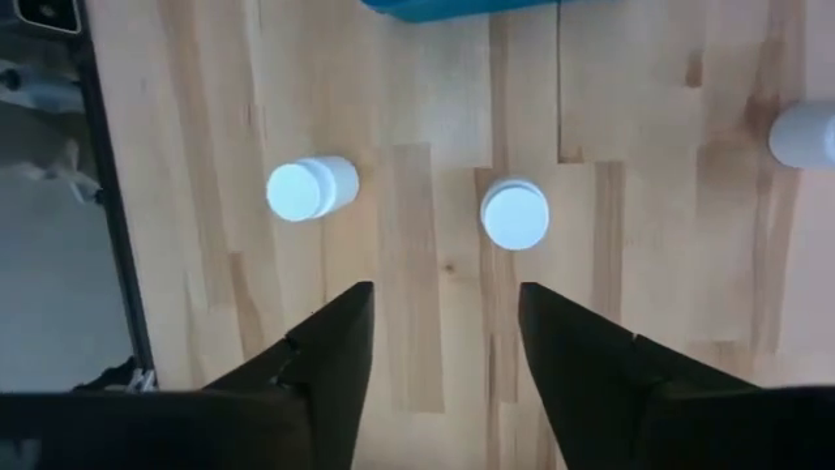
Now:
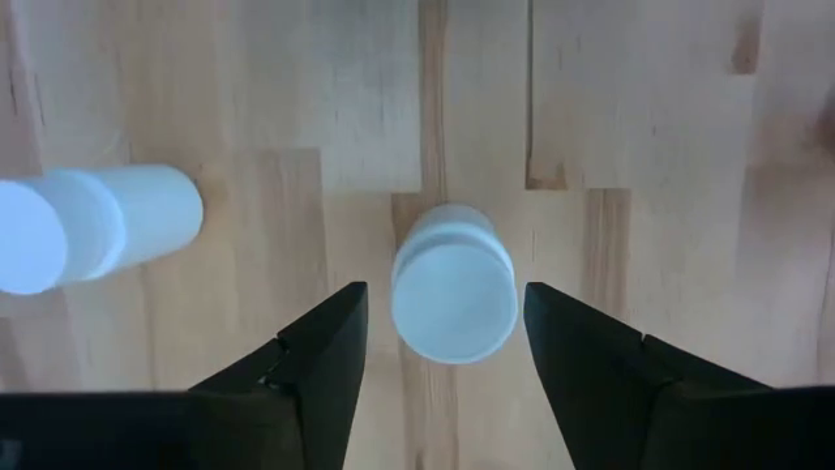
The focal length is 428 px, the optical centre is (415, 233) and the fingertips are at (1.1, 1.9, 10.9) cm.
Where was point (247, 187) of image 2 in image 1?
[386, 168]
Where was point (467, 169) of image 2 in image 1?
[521, 151]
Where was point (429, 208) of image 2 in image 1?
[498, 176]
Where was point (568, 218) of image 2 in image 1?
[585, 181]
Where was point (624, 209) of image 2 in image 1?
[621, 175]
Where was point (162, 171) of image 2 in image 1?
[337, 160]
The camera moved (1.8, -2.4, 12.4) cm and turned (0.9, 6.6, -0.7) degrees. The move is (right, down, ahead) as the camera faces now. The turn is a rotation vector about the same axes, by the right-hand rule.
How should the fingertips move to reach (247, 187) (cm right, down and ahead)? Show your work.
Match in image 1: (386, 168)
Lens distortion: small
With the camera's turn undone = (386, 168) rotated by (-0.9, -6.6, 0.7) degrees = (337, 173)
Parallax in x = 337 - 247 = 90 px
Pixels from centre = 337 - 415 = -78 px
Depth = (focal length * move right - pixels from centre * move ahead) / parallax = (428 * 1.8 - (-78) * 12.4) / 90 = (770.4 - (-967.2)) / 90 = 1737.6 / 90 = 19.3 cm
Right of the camera = (x - centre x) * depth / focal length = (247 - 415) * 19.3 / 428 = -7.6 cm
Down from the camera = (y - centre y) * depth / focal length = (187 - 233) * 19.3 / 428 = -2.1 cm
From the fingertips = (right, down, depth) - fingertips = (-7.6, -2.1, 19.3) - (1.1, 1.9, 10.9) = (-8.7, -4.0, 8.4) cm
Would closing now pinch that exact spot? no
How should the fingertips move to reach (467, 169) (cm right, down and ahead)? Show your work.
Match in image 1: (521, 151)
Lens distortion: small
With the camera's turn undone = (521, 151) rotated by (-0.9, -6.6, 0.7) degrees = (471, 161)
Parallax in y = 161 - 169 = -8 px, too small to triangulate
Estimated depth ≈ 18.2 cm
Right of the camera = (x - centre x) * depth / focal length = (467 - 415) * 18.2 / 428 = 2.2 cm
Down from the camera = (y - centre y) * depth / focal length = (169 - 233) * 18.2 / 428 = -2.7 cm
From the fingertips = (right, down, depth) - fingertips = (2.2, -2.7, 18.2) - (1.1, 1.9, 10.9) = (1.1, -4.6, 7.3) cm
Would closing now pinch that exact spot? no
